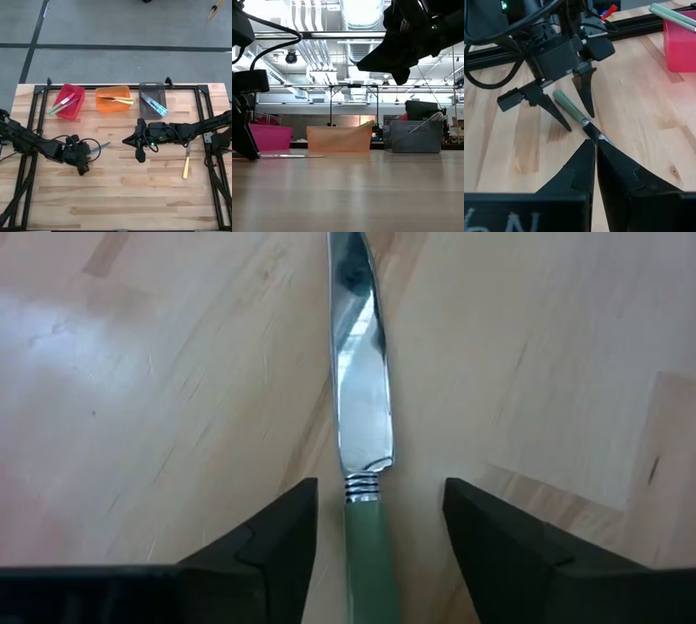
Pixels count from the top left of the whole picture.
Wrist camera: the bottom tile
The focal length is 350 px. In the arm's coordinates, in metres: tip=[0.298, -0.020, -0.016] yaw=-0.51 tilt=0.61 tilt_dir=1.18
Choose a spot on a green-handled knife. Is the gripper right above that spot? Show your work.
Green-handled knife: at (364, 493)
Spot straight below the gripper: (383, 492)
Gap right in the picture ~ -0.005 m
Gap up in the picture ~ -0.001 m
Picture right, in the arm's axes = (cos(yaw), sin(yaw)) = (cos(-0.51), sin(-0.51)) = (0.873, -0.488)
Picture up, in the arm's axes = (-sin(yaw), cos(yaw)) = (0.488, 0.873)
Move = gap right * picture right + gap up * picture up = -0.005 * (0.873, -0.488) + (-0.001) * (0.488, 0.873) = (-0.005, 0.002) m
Target = tip + move = (0.298, -0.020) + (-0.005, 0.002) = (0.293, -0.018) m
Distance to move = sqrt((-0.005)**2 + 0.002**2) = 0.005 m
Lined up (within 0.02 m)? 0.005 < 0.02, so yes
